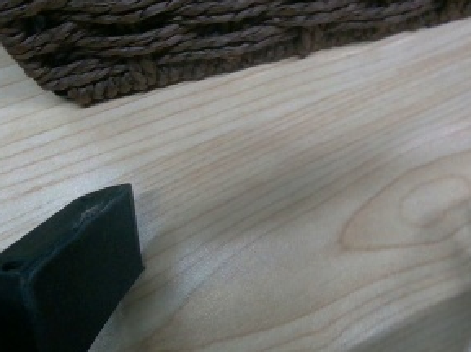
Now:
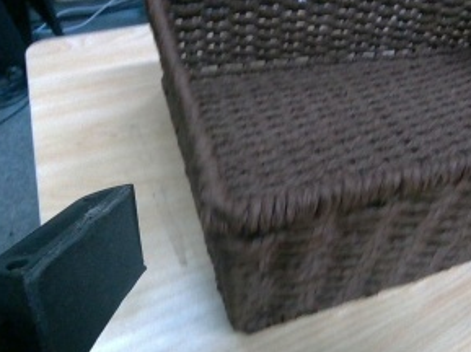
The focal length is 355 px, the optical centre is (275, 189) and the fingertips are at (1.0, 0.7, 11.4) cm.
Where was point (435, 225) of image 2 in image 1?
out of view
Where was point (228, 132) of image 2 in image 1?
out of view
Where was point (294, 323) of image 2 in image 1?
[164, 92]
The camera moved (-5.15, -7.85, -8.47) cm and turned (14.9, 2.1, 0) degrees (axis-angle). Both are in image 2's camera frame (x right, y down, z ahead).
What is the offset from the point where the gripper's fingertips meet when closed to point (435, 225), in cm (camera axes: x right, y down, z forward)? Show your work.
In image 1: out of view, so can't triangulate
Depth by eye ≈ 16.7 cm
Right of the camera = (x - centre x) × depth / focal length = (435 - 275) × 16.7 / 355 = 7.5 cm
Down from the camera = (y - centre y) × depth / focal length = (225 - 189) × 16.7 / 355 = 1.7 cm
From the fingertips = (right, down, depth) - fingertips = (7.5, 1.7, 16.7) - (1.0, 0.7, 11.4) = (6.5, 1.0, 5.3) cm
Between the fingers? no
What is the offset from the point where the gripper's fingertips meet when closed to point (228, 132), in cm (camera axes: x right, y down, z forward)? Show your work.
In image 1: out of view, so can't triangulate
Depth by eye ≈ 30.1 cm
Right of the camera = (x - centre x) × depth / focal length = (228 - 275) × 30.1 / 355 = -4.0 cm
Down from the camera = (y - centre y) × depth / focal length = (132 - 189) × 30.1 / 355 = -4.8 cm
From the fingertips = (right, down, depth) - fingertips = (-4.0, -4.8, 30.1) - (1.0, 0.7, 11.4) = (-5.0, -5.5, 18.7) cm
Between the fingers? no
